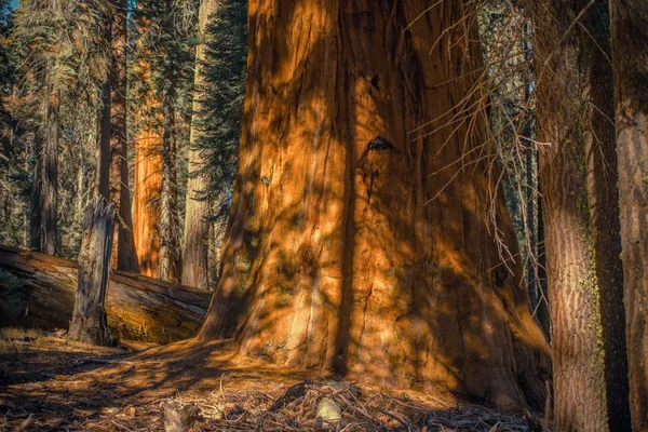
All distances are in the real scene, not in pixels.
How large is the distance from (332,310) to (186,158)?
19.9 meters

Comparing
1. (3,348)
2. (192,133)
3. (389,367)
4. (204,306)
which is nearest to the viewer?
(389,367)

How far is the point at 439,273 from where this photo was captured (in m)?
5.81

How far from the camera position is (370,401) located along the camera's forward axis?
501 cm

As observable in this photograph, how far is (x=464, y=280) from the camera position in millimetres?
5824

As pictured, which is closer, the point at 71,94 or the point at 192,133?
the point at 71,94

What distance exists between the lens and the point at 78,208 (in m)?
29.7

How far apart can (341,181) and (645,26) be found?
2.93m

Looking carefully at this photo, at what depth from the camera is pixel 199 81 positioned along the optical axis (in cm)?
1775

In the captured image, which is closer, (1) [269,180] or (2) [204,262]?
(1) [269,180]

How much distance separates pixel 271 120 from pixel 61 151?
46.8ft

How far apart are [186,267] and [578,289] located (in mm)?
13639

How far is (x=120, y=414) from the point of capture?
4.56m

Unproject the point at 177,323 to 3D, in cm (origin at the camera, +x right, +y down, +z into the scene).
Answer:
(-210, 154, 976)

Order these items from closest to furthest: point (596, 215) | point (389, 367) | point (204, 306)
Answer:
point (596, 215) → point (389, 367) → point (204, 306)

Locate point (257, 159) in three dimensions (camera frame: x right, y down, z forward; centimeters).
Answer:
(-64, -55, 656)

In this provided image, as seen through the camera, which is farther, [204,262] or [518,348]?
[204,262]

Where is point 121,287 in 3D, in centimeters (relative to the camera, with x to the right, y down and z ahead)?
(-291, 103, 977)

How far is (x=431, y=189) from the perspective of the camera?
598 centimetres

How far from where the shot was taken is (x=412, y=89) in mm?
6082

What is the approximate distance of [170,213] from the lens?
1883cm

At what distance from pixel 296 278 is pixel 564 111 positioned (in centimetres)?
270

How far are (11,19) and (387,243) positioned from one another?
1899 centimetres
